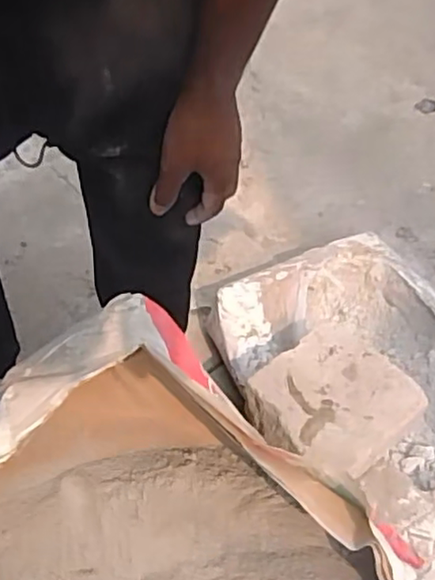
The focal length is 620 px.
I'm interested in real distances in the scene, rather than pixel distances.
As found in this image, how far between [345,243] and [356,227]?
0.376m

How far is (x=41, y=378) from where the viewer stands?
589 mm

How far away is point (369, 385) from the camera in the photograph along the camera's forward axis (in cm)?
90.1

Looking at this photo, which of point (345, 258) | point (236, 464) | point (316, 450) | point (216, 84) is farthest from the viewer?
point (345, 258)

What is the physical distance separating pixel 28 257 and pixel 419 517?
85.0 cm

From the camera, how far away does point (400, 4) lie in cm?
203.5

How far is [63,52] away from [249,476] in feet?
1.399

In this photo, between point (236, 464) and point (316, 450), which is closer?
point (236, 464)

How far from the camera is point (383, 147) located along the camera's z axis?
1.701m

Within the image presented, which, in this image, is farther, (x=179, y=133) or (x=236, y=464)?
(x=236, y=464)

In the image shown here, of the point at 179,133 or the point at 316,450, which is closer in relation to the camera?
the point at 179,133

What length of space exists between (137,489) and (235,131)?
1.178 ft

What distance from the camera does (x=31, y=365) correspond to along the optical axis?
62.2 centimetres

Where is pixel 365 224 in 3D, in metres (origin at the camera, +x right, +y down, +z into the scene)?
(0.332, -0.126, 1.545)

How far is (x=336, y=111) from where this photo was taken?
172.3 cm

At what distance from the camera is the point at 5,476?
0.643 meters

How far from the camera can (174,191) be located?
62.3cm

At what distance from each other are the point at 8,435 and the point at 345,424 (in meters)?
0.478

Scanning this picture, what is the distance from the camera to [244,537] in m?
0.628

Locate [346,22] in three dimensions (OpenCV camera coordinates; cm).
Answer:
(32.9, -66.7, 192.0)

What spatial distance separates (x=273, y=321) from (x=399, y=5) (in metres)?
1.312

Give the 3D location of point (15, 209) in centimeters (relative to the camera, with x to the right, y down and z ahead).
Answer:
(-39.7, -14.4, 126.3)

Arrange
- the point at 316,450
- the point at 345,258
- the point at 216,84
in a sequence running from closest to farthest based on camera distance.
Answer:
the point at 216,84 < the point at 316,450 < the point at 345,258
